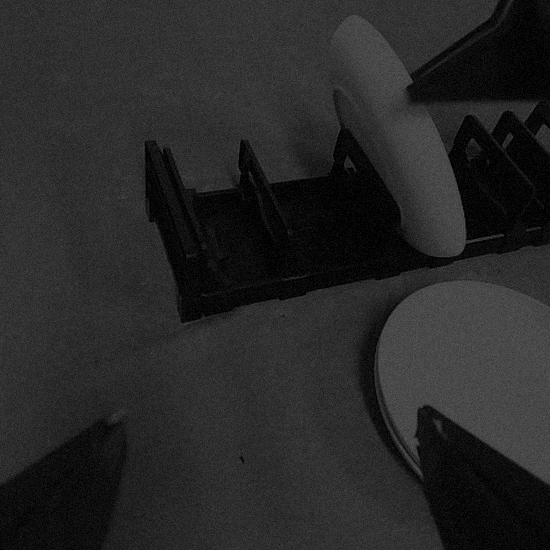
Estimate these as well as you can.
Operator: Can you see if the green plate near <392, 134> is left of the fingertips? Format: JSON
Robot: {"estimate": false}
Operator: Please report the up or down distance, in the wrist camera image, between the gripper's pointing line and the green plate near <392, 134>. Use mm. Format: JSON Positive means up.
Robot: {"up_mm": 42}
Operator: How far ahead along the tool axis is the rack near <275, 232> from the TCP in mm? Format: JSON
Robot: {"estimate_mm": 306}
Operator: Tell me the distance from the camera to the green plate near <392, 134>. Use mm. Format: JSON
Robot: {"estimate_mm": 350}
